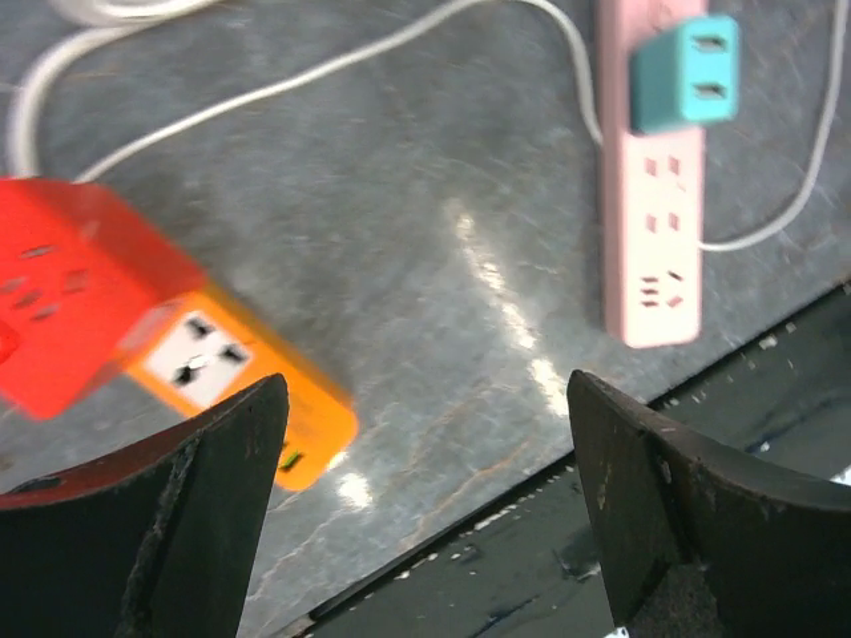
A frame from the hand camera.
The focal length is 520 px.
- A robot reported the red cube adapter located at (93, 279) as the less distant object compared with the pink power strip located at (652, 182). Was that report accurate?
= yes
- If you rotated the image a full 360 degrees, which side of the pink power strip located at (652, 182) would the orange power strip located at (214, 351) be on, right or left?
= left
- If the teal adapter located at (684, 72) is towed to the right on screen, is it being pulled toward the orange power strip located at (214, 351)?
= no
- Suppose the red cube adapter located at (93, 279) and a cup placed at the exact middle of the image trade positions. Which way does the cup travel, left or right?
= left
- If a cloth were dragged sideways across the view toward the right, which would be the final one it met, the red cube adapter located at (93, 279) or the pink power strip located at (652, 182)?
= the pink power strip
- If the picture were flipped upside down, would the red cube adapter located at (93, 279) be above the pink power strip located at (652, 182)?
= yes
